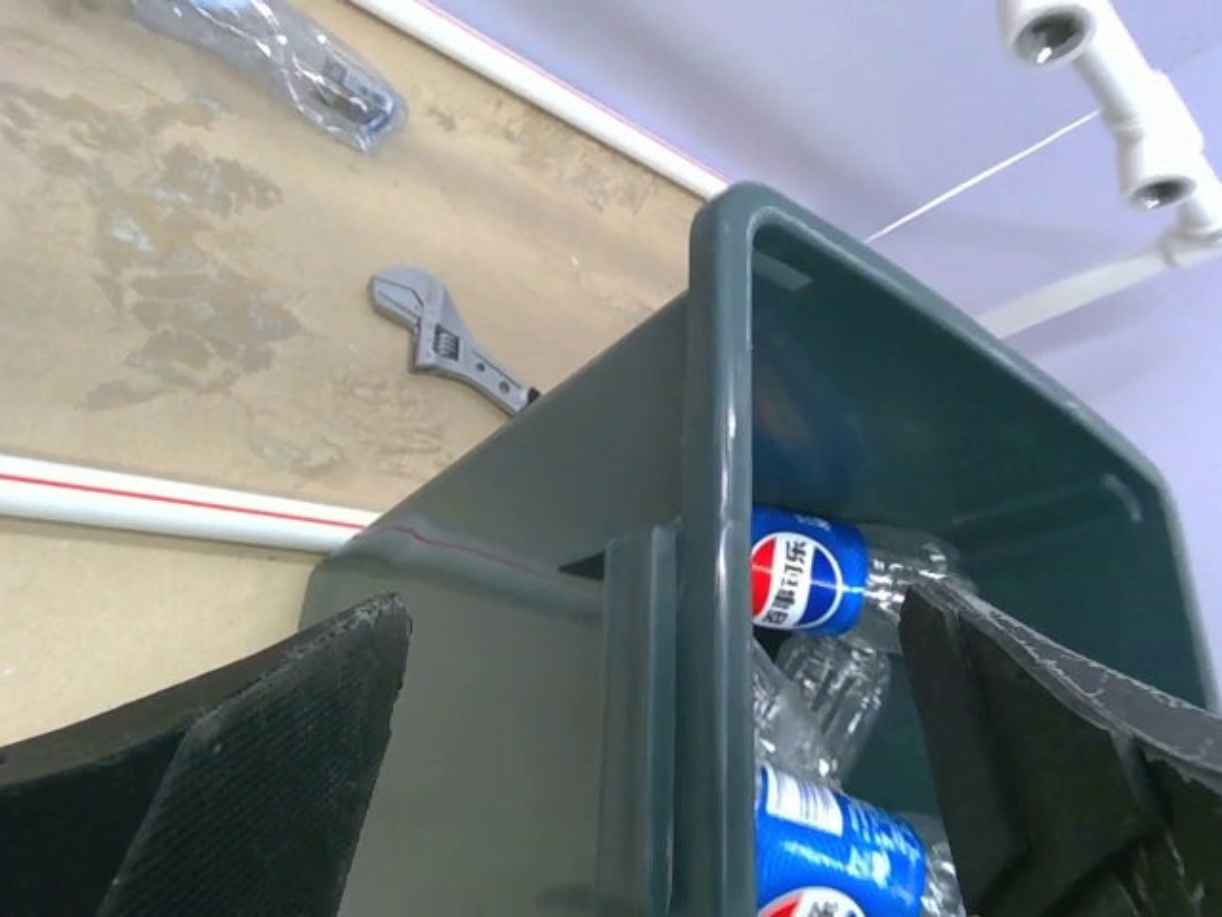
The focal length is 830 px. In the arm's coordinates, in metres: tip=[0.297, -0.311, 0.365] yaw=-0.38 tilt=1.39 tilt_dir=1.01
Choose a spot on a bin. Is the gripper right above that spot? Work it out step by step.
Bin: at (810, 392)
Spot straight below the gripper: (153, 765)
Gap right in the picture ≈ 0.111 m
Gap up in the picture ≈ 0.115 m
Picture right, in the arm's axes = (cos(yaw), sin(yaw)) = (cos(-0.38), sin(-0.38)) = (0.929, -0.371)
Picture up, in the arm's axes = (-sin(yaw), cos(yaw)) = (0.371, 0.929)
Move = gap right * picture right + gap up * picture up = 0.111 * (0.929, -0.371) + 0.115 * (0.371, 0.929) = (0.146, 0.066) m
Target = tip + move = (0.297, -0.311) + (0.146, 0.066) = (0.443, -0.245) m
Distance to move = sqrt(0.146^2 + 0.066^2) = 0.160 m
Lined up (within 0.02 m)? 0.160 >= 0.02, so no
